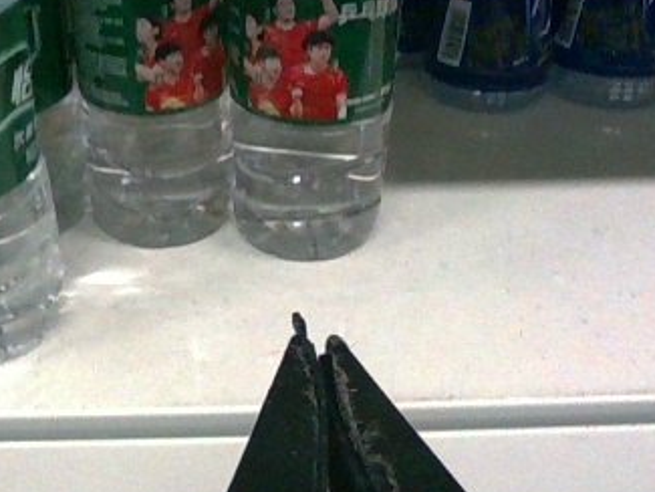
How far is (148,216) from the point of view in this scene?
323 mm

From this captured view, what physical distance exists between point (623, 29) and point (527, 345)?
226 mm

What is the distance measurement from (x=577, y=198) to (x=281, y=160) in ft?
0.504

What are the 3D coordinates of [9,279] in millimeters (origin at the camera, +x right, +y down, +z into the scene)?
(-103, 11, 252)

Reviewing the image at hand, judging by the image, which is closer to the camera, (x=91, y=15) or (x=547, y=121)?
(x=91, y=15)

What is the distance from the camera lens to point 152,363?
0.906 feet

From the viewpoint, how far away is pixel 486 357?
290 millimetres

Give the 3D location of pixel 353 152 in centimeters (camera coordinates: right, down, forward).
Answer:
(0.9, -3.5, 30.3)

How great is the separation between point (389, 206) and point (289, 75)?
0.107m

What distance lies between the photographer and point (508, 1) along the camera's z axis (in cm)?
42.0

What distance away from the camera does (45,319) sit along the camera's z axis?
0.277m

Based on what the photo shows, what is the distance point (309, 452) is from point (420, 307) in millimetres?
234

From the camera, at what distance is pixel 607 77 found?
45.5 centimetres

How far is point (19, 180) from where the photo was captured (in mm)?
238

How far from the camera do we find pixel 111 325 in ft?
0.954

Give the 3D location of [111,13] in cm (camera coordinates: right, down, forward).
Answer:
(-7.5, -8.1, 26.8)

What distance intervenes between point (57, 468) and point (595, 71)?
1.153 ft

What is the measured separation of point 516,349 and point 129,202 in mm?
157

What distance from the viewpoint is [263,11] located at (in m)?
0.268

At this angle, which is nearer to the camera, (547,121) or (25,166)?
(25,166)

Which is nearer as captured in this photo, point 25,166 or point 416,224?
point 25,166
